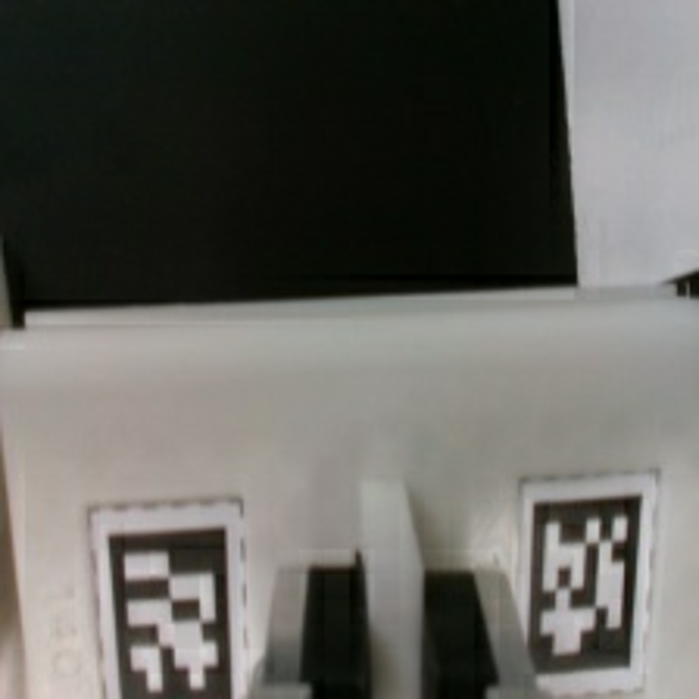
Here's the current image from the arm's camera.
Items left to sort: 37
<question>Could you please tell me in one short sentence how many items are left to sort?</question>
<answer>There are 37 items left to sort.</answer>
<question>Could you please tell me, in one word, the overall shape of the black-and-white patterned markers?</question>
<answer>Rectangular</answer>
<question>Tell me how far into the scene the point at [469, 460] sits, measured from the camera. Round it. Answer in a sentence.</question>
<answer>Its depth is about 8 centimeters.</answer>
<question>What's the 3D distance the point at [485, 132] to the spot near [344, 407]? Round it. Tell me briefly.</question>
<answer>Around 9 centimeters, point to point.</answer>
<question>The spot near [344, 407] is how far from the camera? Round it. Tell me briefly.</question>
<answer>Somewhere near 7 centimeters.</answer>
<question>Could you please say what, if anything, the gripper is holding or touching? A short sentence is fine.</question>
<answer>The gripper's fingers are on either side of a thin, pale upright fin, though it isn't clear whether they are touching it.</answer>
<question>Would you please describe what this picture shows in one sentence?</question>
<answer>A close-up view shows a pale surface with two black-and-white patterned markers, a thin upright fin between two dark-padded gripper fingers, and a large black area behind it.</answer>
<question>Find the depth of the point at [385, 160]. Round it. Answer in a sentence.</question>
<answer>The point at [385, 160] sits about 14 centimeters away.</answer>
